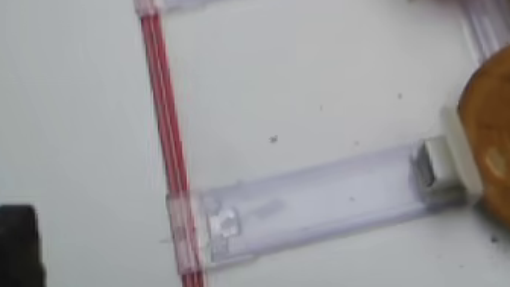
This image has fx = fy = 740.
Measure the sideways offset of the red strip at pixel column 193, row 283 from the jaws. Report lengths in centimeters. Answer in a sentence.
The lateral shift required before the jaws line up with the red strip at pixel column 193, row 283 is 5 centimeters to the left.
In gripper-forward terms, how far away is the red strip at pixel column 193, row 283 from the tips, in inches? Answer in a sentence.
The approach-axis offset between the TCP and the red strip at pixel column 193, row 283 is 7 inches.
